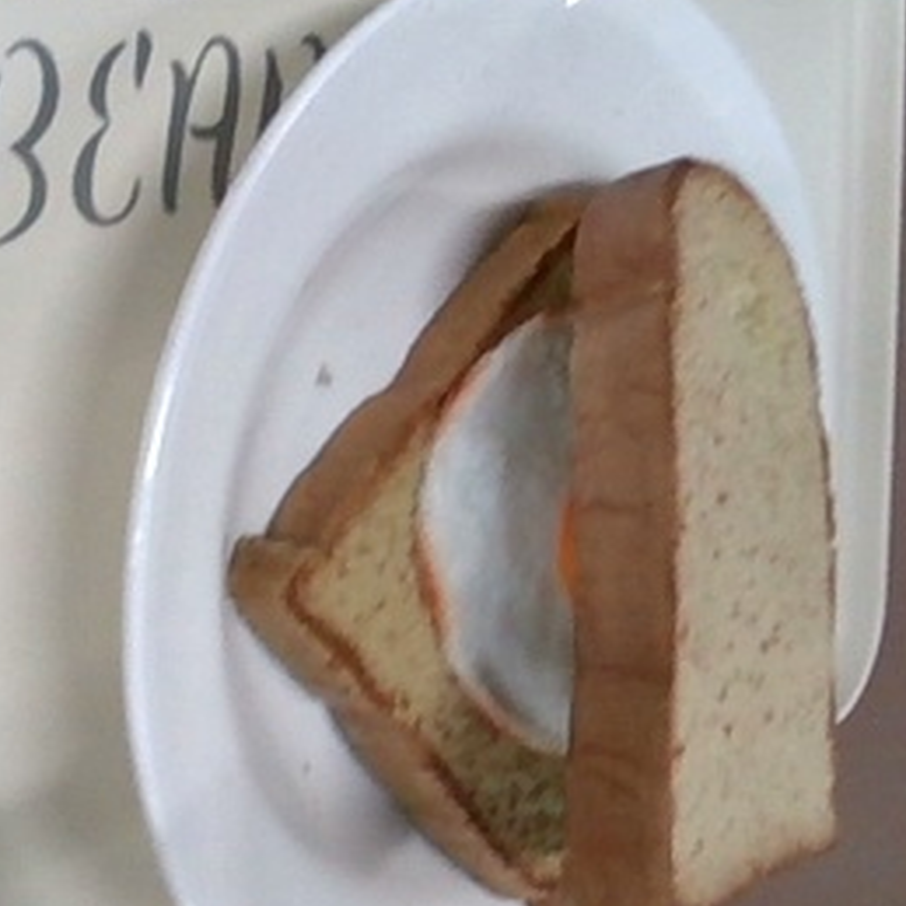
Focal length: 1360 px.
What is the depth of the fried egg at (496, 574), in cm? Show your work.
Physical size ~ 7.4 cm
Edge pixels: (496, 348), (496, 718)
Size in pixels = 718 - 348 = 370 px
Depth = focal length * physical size / size in pixels = 1360 * 7.4 / 370 = 27.2 cm
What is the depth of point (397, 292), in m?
0.279
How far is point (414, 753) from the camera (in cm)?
26.6
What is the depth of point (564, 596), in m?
0.270
